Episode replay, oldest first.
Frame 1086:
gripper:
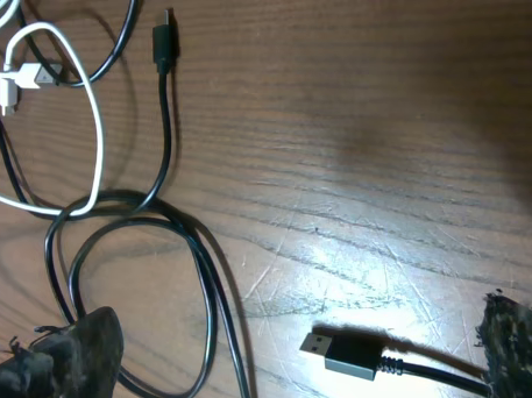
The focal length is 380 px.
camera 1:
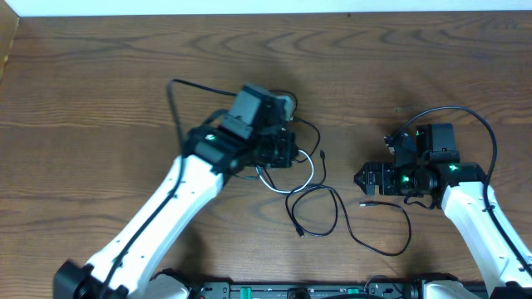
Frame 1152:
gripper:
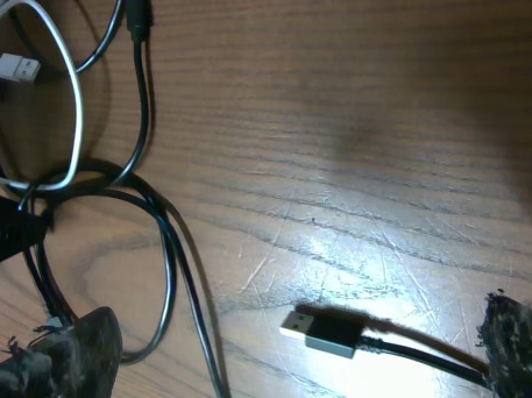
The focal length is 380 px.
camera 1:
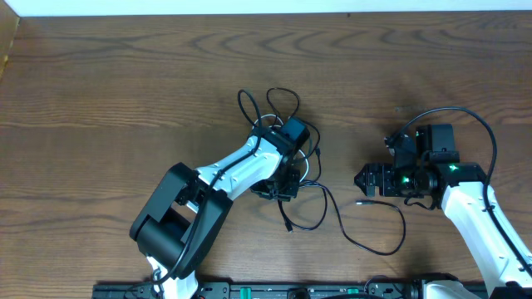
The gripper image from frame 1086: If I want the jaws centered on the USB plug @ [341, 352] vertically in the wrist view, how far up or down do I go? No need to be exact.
down: 0.05 metres

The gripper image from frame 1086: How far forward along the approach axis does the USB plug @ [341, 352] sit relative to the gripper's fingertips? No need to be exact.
approx. 0.05 metres

